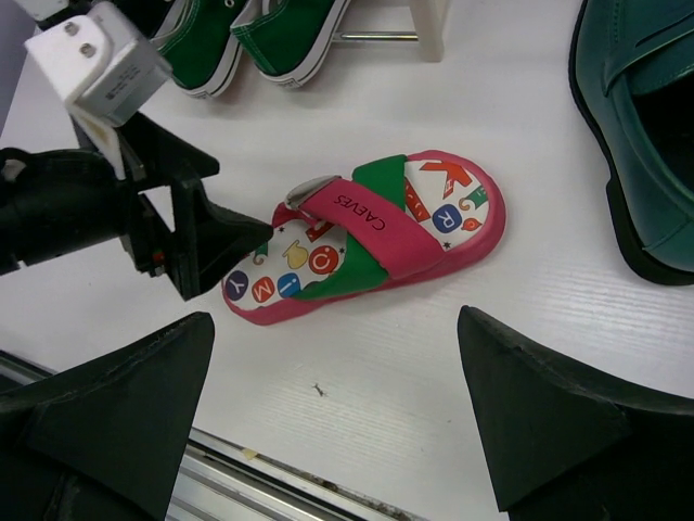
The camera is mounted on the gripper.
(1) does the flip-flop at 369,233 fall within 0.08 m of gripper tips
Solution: no
